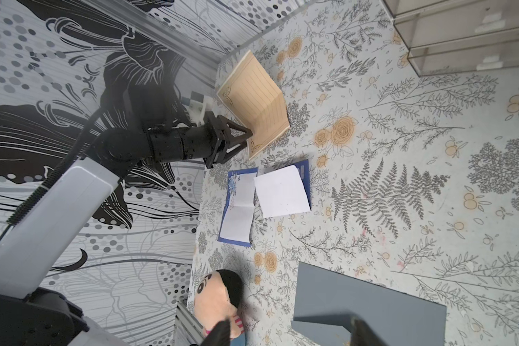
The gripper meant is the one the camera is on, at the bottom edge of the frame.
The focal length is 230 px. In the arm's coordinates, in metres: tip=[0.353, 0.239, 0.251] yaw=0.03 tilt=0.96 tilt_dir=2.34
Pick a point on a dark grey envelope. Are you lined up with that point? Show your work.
Dark grey envelope: at (407, 319)
Where the gripper would land if lowered straight down: (433, 281)
Gap right in the picture: about -0.032 m
Gap up in the picture: about -0.044 m
Picture right, in the arm's axes = (cos(yaw), sin(yaw)) = (cos(0.03), sin(0.03)) = (1.000, 0.030)
Picture up, in the arm's axes = (-sin(yaw), cos(yaw)) = (-0.030, 1.000)
Move = gap right * picture right + gap up * picture up = -0.032 * (1.000, 0.030) + (-0.044) * (-0.030, 1.000) = (-0.031, -0.045) m
New position = tip + move = (0.353, 0.239) + (-0.031, -0.045) = (0.322, 0.194) m
Length of the move = sqrt((-0.031)^2 + (-0.045)^2) = 0.055 m
Lined up (within 0.02 m)? 0.055 >= 0.02, so no
